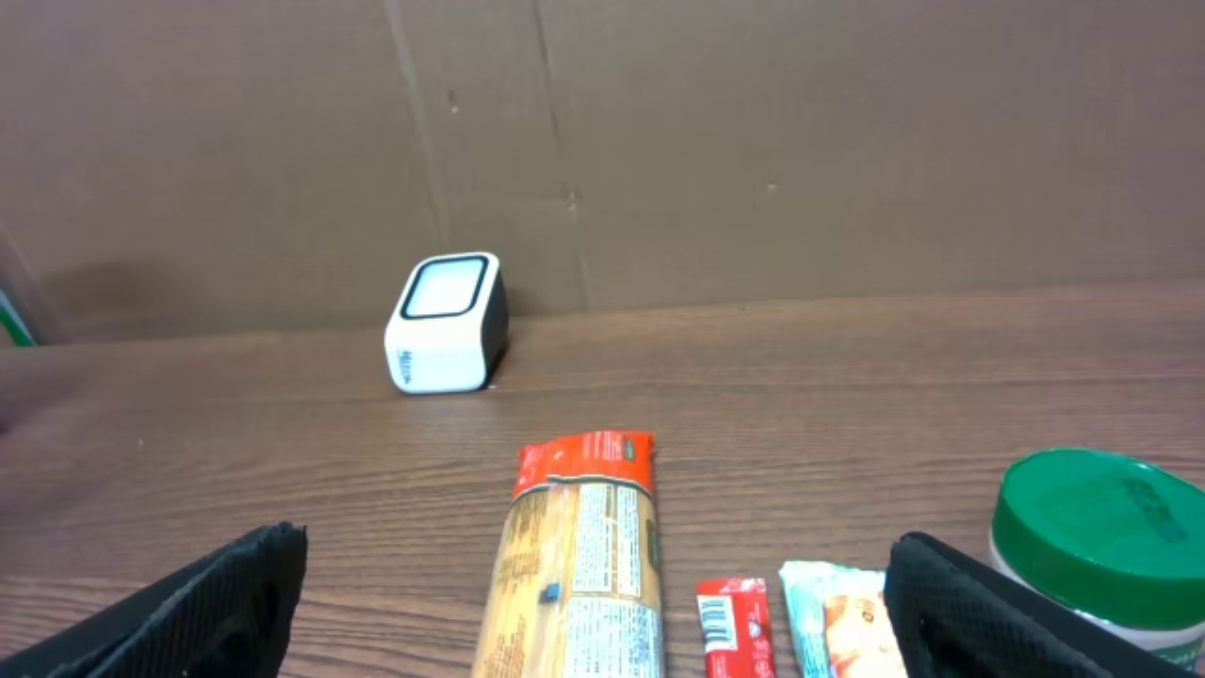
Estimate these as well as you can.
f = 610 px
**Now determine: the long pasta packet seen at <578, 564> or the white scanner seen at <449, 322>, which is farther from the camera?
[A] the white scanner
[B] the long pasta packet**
A

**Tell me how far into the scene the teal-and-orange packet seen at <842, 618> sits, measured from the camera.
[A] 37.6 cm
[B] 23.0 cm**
B

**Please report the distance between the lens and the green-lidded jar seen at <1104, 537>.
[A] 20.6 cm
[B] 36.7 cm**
A

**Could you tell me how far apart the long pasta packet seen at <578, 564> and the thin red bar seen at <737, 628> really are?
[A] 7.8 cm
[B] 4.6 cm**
A

